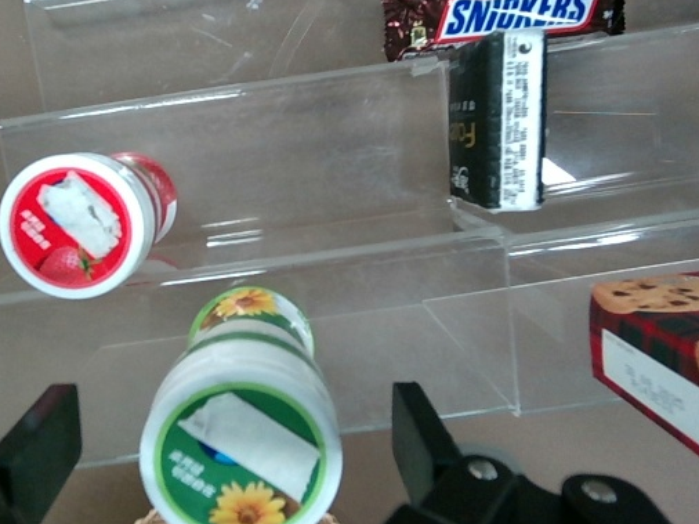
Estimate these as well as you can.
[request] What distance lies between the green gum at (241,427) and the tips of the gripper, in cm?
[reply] 1.9 centimetres.
